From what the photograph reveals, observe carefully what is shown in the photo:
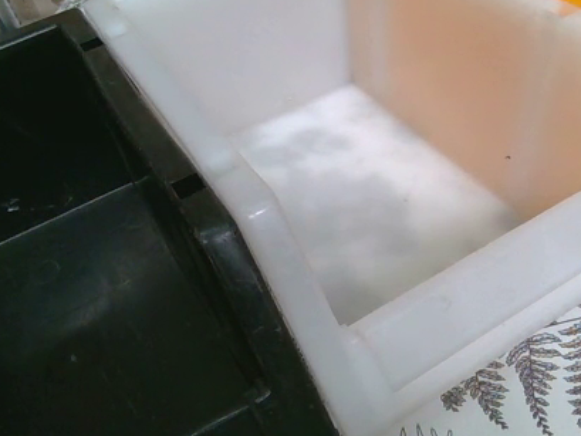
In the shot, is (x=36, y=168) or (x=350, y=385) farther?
(x=36, y=168)

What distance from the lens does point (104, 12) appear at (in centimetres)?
20.5

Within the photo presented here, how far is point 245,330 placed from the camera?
123 mm

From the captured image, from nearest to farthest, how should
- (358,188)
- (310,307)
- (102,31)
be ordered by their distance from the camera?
(310,307)
(102,31)
(358,188)

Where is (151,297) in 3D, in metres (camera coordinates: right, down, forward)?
(-0.053, 0.031, 0.213)

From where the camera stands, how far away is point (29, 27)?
8.33 inches

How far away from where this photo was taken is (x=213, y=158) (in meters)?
0.141

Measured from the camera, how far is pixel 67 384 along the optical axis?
192mm

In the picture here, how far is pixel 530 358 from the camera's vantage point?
0.171 metres

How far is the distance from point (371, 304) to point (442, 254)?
35mm

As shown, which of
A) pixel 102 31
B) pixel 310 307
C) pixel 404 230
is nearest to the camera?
pixel 310 307

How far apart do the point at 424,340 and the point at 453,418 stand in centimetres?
4.2

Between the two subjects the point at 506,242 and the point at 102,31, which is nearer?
the point at 506,242

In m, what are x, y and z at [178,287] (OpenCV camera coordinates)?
(-0.043, 0.027, 0.214)

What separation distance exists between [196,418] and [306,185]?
111 mm

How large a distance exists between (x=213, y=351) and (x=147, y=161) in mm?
77

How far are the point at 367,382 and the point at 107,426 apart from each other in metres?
0.096

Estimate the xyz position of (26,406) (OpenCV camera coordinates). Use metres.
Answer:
(-0.091, 0.065, 0.188)

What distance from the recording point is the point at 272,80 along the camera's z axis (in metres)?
0.268

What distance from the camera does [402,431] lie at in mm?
162

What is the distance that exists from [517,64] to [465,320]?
0.092 metres

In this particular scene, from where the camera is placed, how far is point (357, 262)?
0.689 feet

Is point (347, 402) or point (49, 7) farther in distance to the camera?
point (49, 7)
